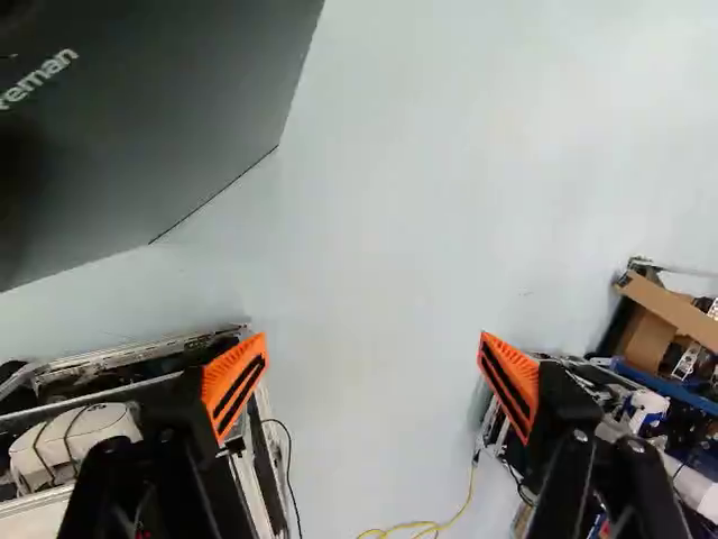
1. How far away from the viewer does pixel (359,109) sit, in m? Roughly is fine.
0.86 m
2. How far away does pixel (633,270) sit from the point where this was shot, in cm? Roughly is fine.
171 cm
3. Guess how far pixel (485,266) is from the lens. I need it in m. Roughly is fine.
1.24 m
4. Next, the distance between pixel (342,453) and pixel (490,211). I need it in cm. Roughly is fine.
123 cm
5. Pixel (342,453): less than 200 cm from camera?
yes
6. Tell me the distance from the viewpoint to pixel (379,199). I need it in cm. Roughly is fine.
96 cm
